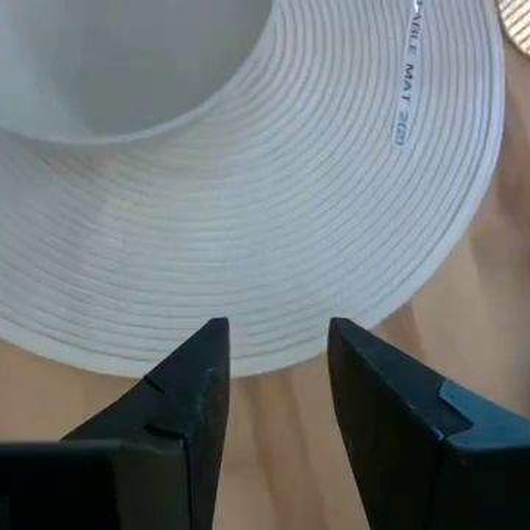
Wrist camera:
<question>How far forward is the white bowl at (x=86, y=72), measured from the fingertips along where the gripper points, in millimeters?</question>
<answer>approximately 168 mm</answer>
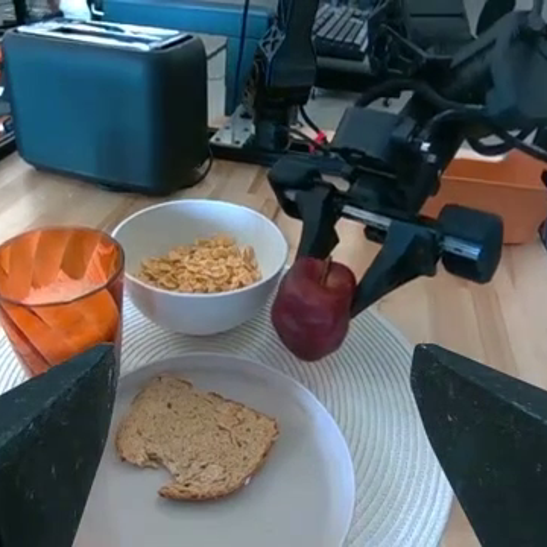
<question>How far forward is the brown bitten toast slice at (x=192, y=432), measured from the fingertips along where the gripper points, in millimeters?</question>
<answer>approximately 179 mm</answer>
